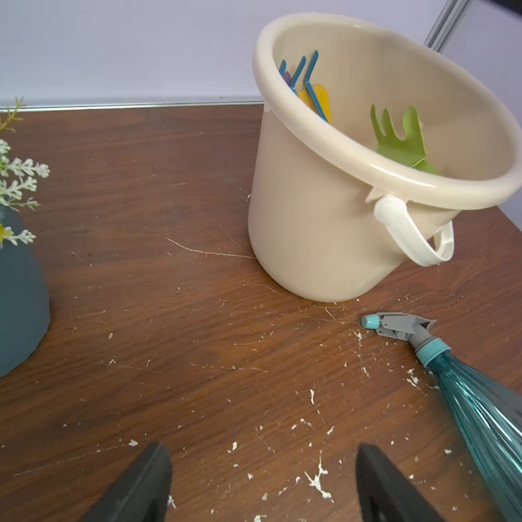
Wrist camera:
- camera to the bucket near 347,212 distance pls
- around 20.4 centimeters
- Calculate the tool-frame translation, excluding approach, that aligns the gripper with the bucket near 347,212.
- right 6.2 centimeters / up 3.5 centimeters
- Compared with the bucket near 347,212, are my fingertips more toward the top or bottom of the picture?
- bottom
